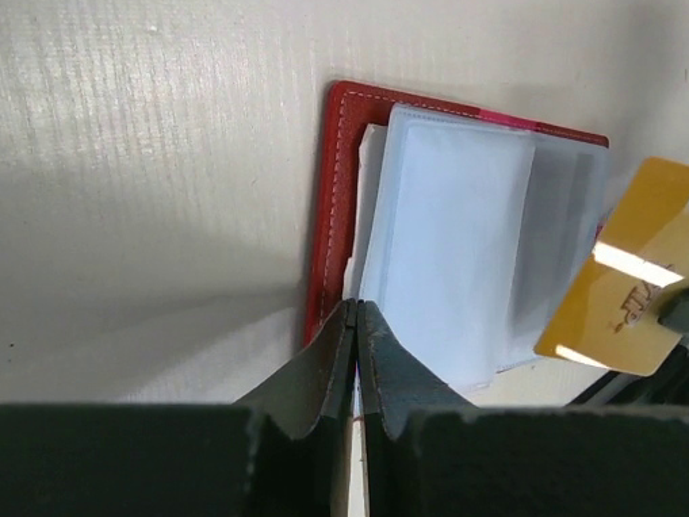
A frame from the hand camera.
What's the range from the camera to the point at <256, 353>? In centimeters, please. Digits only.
14.5
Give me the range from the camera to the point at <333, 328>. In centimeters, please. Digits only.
11.8
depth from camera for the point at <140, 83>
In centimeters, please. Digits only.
10.9
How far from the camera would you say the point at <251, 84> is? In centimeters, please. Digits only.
12.4
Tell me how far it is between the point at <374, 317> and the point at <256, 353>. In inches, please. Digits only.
1.5
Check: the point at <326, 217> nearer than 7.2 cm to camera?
No.
